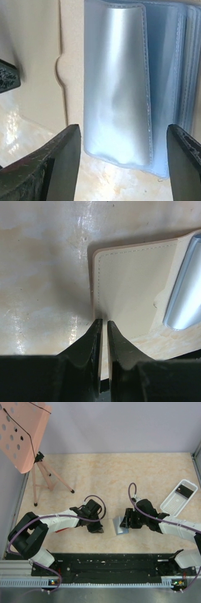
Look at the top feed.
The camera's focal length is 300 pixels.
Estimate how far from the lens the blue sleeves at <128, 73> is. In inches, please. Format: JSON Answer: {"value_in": 5.9}
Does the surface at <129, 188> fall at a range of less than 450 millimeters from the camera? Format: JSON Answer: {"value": true}
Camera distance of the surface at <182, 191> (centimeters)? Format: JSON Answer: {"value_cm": 10.7}
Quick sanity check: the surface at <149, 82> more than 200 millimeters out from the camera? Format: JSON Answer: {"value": false}
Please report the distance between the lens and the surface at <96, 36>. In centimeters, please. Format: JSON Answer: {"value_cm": 15.6}
